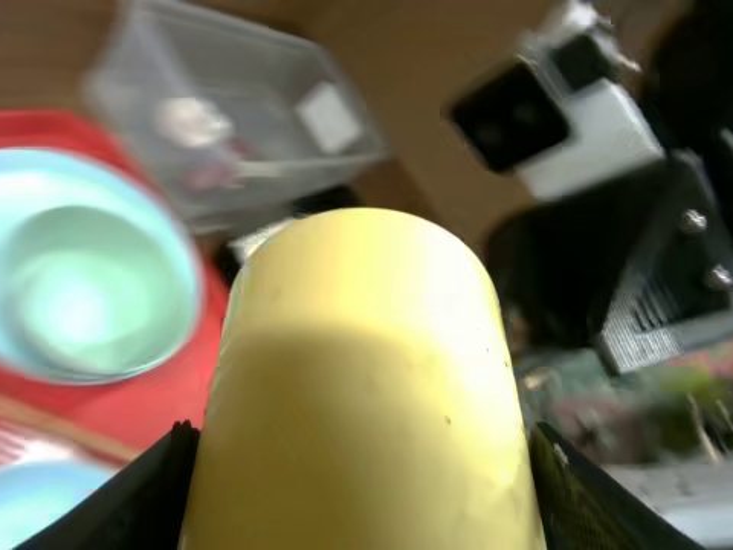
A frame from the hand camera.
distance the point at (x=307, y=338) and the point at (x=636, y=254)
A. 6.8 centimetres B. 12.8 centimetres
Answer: B. 12.8 centimetres
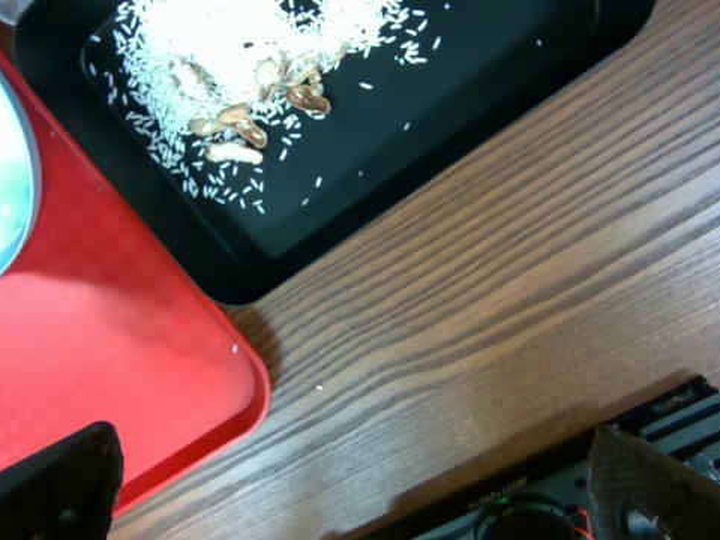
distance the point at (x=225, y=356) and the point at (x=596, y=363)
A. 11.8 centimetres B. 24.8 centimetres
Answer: B. 24.8 centimetres
